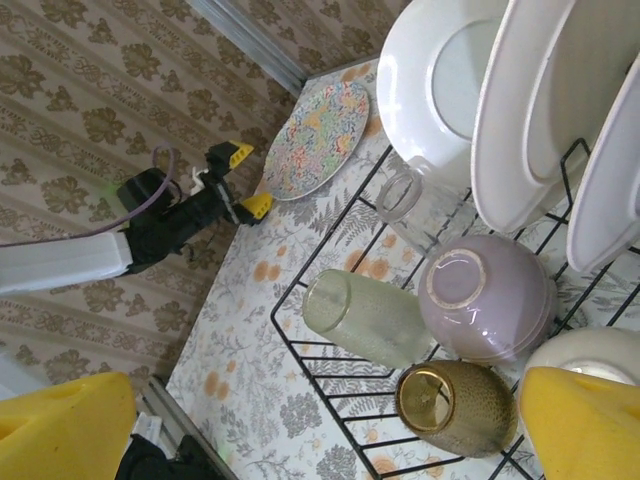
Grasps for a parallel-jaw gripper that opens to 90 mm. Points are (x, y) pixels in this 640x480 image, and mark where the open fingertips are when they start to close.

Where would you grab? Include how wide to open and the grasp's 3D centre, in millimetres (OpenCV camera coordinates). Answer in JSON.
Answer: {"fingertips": [[428, 452], [469, 356]], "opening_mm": 77, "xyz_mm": [95, 123, 292]}

